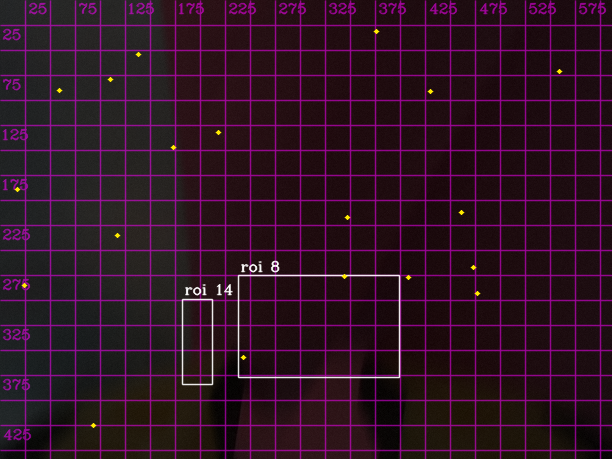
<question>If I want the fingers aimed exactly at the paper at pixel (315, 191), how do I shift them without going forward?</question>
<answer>right: 0.1 centimetres; up: 4.7 centimetres</answer>
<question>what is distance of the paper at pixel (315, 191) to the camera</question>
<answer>approx. 7.4 centimetres</answer>
